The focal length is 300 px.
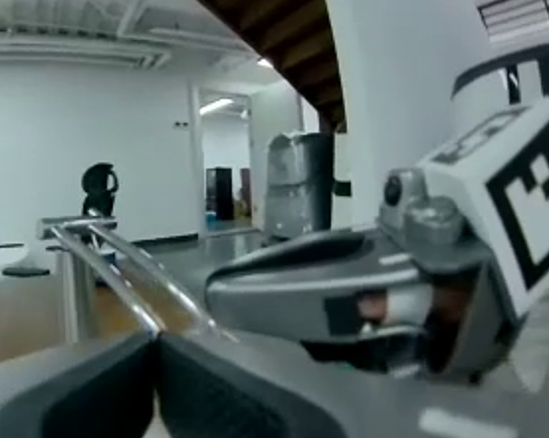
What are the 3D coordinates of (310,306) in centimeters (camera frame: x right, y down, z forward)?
(1.7, 3.9, 14.3)

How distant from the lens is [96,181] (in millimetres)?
1258

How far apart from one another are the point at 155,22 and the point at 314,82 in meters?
1.679

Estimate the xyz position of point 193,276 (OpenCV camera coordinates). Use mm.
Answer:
(-610, 462, 2298)

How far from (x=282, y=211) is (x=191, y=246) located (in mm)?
1326

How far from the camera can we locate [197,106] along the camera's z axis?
351.2cm

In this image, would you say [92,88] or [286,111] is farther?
[286,111]

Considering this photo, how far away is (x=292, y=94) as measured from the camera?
135.29 inches

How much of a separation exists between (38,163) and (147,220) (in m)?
1.373

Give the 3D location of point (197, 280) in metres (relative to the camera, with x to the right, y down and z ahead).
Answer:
(-0.559, 0.476, 2.228)

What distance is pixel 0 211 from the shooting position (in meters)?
2.030

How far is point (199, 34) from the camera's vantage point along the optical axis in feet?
8.907

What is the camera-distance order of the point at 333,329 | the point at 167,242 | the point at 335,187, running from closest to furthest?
the point at 333,329
the point at 335,187
the point at 167,242

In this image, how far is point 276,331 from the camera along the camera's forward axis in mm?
147

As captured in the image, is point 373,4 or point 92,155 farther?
point 92,155

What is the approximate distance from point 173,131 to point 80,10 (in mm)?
1731

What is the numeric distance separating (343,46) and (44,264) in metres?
3.028

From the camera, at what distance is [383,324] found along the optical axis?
0.139 meters

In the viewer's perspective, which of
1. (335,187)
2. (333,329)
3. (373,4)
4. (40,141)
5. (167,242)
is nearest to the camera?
(333,329)

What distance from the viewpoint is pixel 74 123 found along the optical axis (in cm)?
249.7

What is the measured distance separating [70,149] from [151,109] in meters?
1.089

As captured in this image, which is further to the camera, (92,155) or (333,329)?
(92,155)

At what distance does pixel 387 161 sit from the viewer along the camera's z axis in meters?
1.012
